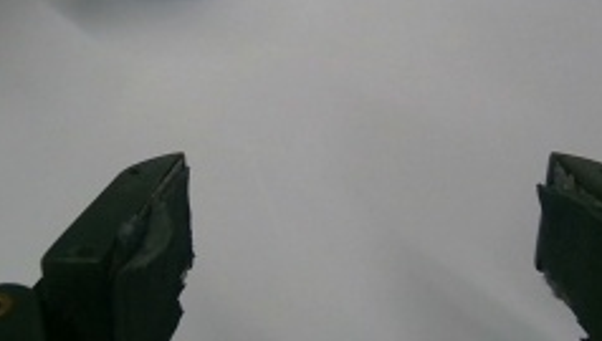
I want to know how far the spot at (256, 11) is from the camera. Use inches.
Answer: 10 in
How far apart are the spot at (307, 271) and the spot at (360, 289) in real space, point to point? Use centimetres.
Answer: 2 cm
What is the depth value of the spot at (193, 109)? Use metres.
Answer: 0.24 m
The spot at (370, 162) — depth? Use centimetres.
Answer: 20 cm
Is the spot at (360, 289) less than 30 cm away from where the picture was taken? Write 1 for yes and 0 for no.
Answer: 1
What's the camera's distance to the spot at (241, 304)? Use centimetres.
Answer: 19 cm
